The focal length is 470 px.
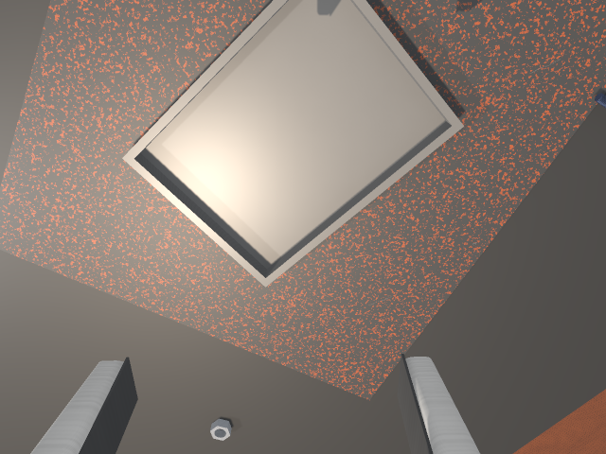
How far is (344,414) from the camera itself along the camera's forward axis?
421mm

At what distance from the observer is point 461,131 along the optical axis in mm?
313

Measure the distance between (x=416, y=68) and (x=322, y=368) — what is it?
9.79 inches

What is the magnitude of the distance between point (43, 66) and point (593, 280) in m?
0.418

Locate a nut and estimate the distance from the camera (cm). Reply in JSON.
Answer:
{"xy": [219, 427], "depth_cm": 41.6}

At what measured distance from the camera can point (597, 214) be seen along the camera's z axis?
0.340m

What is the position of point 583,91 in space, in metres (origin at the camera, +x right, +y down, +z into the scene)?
(0.180, -0.087, 0.302)

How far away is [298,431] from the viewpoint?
1.411ft

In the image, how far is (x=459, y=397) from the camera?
41.3 cm

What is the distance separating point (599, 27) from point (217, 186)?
26.1 cm

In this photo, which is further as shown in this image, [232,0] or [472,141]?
[472,141]

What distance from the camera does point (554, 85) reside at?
30.1cm

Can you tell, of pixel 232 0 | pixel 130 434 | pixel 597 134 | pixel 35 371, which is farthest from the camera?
pixel 130 434

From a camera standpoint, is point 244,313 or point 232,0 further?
point 244,313

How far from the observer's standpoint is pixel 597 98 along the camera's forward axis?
11.73 inches

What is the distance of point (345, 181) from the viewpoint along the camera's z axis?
32.5cm

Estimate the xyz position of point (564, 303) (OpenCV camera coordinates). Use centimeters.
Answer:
(20.7, 6.0, 37.2)

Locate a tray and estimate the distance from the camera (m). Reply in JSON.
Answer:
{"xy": [294, 131], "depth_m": 0.311}

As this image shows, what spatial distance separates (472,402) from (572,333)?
10.2 centimetres
